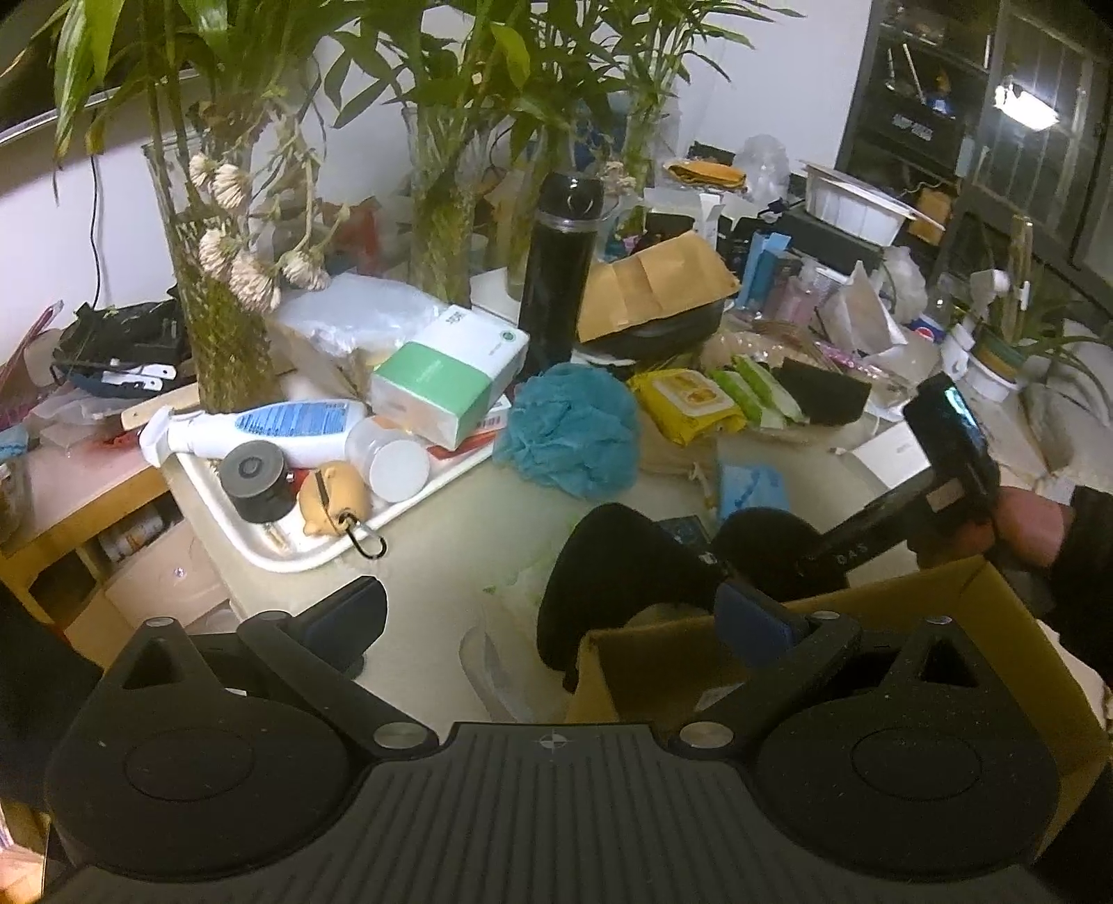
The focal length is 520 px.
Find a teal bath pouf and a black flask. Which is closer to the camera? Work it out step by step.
Teal bath pouf: at (571, 432), depth ≈ 40.9 cm
Black flask: at (557, 279), depth ≈ 48.7 cm
Compare the depths: 40.9 < 48.7
Closer: teal bath pouf
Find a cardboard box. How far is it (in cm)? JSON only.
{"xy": [974, 612], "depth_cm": 22.4}
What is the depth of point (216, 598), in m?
0.678
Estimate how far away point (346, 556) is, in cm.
36.8
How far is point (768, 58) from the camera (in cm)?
104.2
